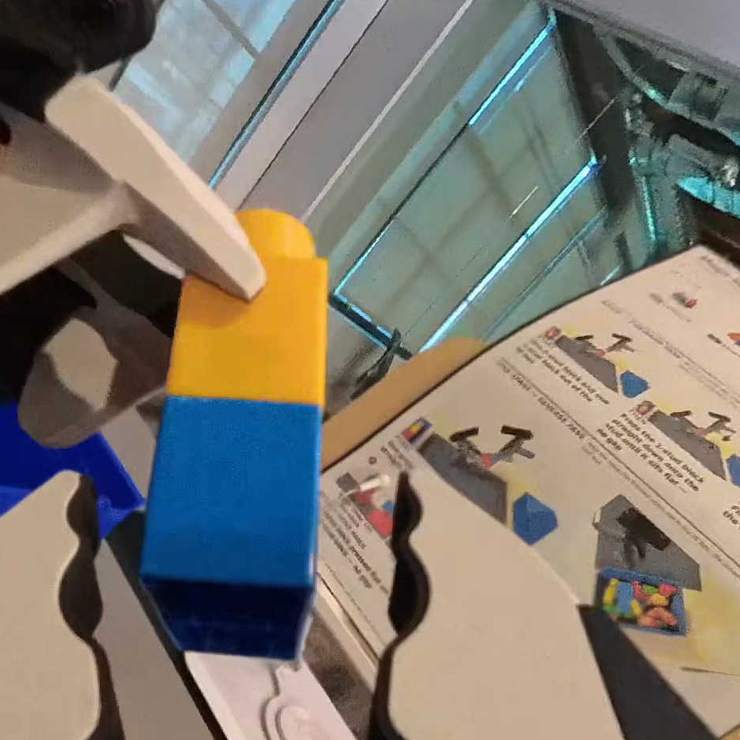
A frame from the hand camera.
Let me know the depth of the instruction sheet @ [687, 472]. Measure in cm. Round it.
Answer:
46 cm.
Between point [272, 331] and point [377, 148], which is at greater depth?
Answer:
Point [377, 148].
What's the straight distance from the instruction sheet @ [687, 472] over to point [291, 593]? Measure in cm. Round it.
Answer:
41 cm.
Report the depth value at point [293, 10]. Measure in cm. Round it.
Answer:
341 cm.
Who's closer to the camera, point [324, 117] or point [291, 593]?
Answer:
Point [291, 593].
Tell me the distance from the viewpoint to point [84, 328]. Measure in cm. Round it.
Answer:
18 cm.
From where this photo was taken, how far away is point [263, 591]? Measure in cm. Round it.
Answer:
11 cm.
